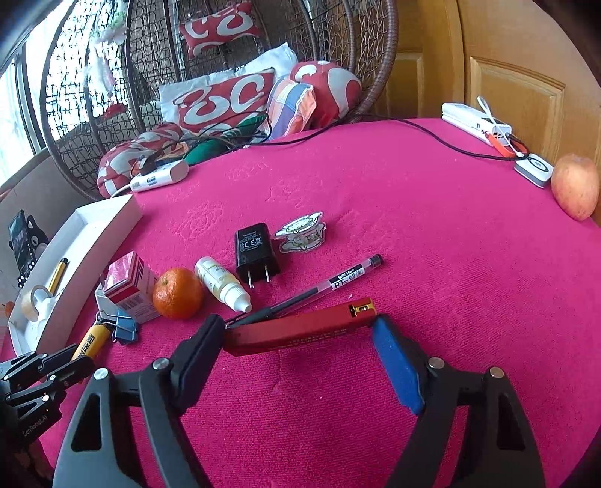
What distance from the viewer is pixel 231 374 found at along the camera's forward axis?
125 mm

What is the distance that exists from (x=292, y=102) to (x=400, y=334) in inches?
17.10

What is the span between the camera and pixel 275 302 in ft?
0.51

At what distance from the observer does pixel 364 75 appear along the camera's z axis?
41.5cm

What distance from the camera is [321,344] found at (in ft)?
0.42

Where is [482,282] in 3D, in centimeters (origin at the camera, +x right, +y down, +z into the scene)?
(13.1, 2.1, 12.6)

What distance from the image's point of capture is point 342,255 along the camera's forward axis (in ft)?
0.56

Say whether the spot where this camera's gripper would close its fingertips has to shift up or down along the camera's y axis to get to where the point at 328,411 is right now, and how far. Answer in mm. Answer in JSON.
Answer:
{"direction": "down", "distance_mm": 46}

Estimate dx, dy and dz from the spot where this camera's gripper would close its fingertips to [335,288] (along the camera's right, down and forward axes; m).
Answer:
(0.024, -0.014, 0.019)

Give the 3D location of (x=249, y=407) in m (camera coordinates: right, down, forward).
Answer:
(-0.027, 0.088, 0.109)

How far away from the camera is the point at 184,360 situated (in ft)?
0.23

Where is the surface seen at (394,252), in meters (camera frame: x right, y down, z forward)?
(0.072, -0.001, 0.163)

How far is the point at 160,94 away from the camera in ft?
2.11

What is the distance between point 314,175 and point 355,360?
213mm

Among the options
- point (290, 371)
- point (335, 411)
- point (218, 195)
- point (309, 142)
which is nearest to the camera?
point (335, 411)

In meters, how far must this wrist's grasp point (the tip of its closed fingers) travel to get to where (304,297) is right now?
0.02

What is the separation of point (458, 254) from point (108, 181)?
64.9 cm

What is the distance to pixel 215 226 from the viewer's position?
23.3 centimetres

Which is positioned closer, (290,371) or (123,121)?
(290,371)

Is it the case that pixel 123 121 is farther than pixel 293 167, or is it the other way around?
pixel 123 121

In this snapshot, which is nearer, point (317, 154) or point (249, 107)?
point (317, 154)

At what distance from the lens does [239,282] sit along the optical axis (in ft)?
0.56

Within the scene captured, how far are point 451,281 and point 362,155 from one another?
209 mm

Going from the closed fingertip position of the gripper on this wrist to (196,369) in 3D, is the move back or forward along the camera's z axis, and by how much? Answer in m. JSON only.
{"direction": "back", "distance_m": 0.056}

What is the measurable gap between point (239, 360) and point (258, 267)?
0.216 ft

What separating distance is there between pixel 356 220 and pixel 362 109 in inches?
12.32

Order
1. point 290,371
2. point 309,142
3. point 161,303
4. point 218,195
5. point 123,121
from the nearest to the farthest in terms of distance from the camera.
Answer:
point 290,371
point 161,303
point 218,195
point 309,142
point 123,121
